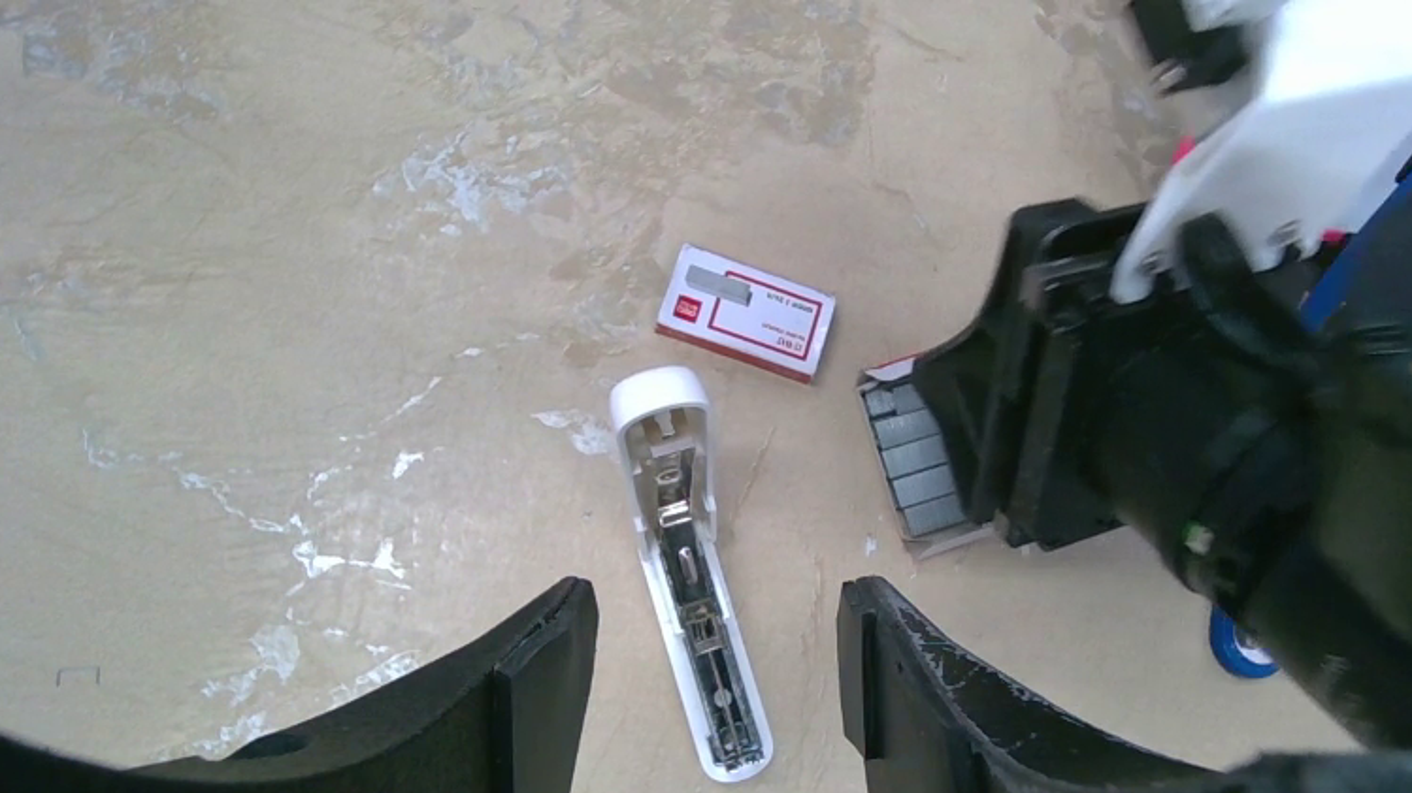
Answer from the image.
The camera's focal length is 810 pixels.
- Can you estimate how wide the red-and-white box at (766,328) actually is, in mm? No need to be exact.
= 39
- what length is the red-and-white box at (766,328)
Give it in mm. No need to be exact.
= 67
